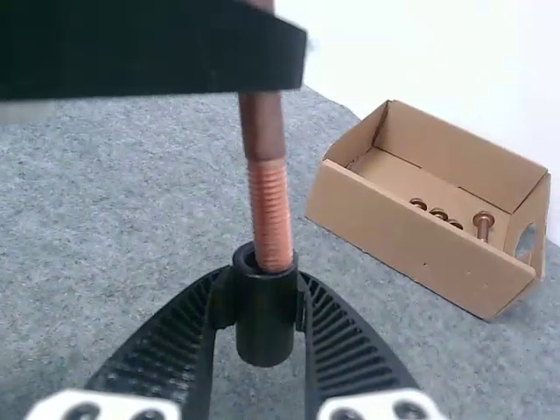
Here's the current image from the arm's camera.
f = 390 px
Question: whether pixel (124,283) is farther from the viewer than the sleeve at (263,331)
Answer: Yep

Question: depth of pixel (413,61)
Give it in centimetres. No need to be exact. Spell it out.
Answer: Forty-eight centimetres

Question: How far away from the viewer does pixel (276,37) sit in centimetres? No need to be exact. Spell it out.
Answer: Eight centimetres

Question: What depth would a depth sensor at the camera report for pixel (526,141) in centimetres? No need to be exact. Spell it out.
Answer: Forty-three centimetres

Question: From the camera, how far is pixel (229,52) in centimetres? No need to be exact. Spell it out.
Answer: Seven centimetres

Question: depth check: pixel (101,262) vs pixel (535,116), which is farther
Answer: Pixel (535,116)

